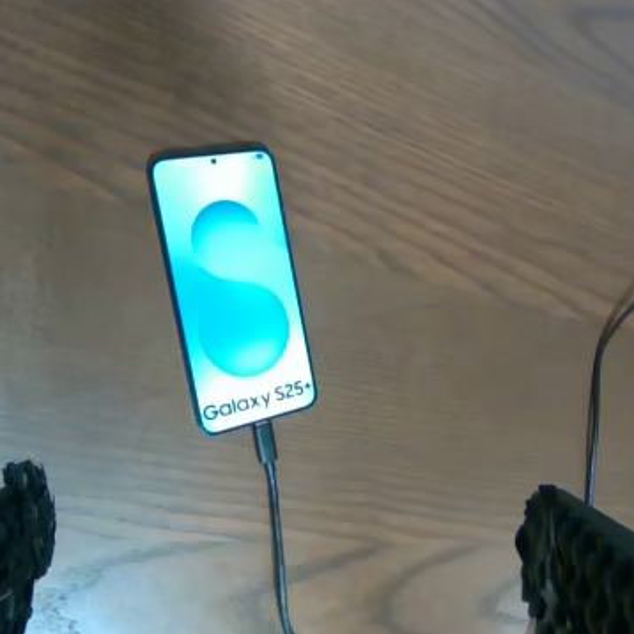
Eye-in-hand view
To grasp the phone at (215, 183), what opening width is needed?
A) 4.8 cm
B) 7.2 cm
B)
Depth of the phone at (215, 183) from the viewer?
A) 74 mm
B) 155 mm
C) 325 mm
C)
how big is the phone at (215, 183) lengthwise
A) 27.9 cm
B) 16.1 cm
B)
